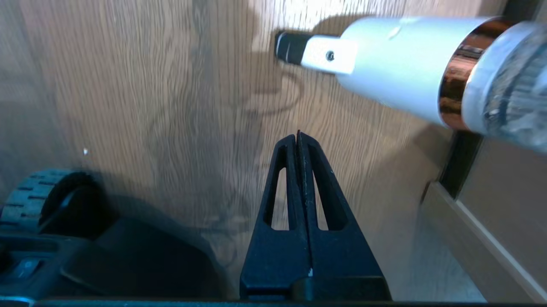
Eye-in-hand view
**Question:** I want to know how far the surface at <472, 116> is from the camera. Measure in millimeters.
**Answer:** About 172 mm.

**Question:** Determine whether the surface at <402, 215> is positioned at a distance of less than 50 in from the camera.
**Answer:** Yes

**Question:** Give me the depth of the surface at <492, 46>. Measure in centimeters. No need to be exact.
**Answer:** 16 cm or so.

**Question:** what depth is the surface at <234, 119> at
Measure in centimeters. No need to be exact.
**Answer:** Roughly 42 cm.

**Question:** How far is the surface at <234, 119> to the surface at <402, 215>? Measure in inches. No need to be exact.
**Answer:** I'd say 14 in.

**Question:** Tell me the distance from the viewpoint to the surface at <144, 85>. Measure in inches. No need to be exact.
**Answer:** Roughly 16 in.

